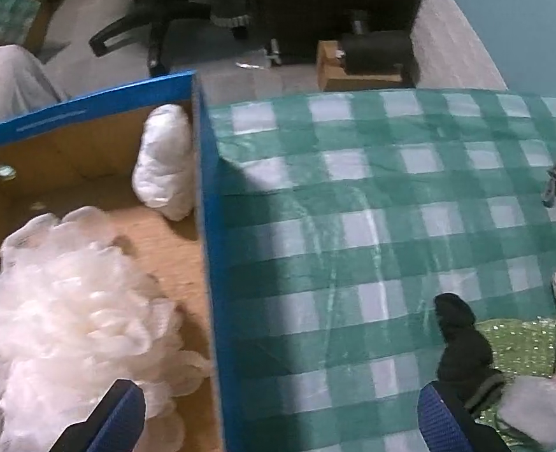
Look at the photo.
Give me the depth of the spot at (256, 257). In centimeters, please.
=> Estimated at 30.6 centimeters.
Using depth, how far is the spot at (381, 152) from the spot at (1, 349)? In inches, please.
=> Approximately 12.9 inches.
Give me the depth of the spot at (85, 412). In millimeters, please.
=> It's 175 millimeters away.
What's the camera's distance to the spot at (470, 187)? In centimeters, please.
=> Roughly 32.6 centimeters.
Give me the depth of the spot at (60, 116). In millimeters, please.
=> Approximately 240 millimeters.
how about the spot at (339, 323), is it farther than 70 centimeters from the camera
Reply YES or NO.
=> NO
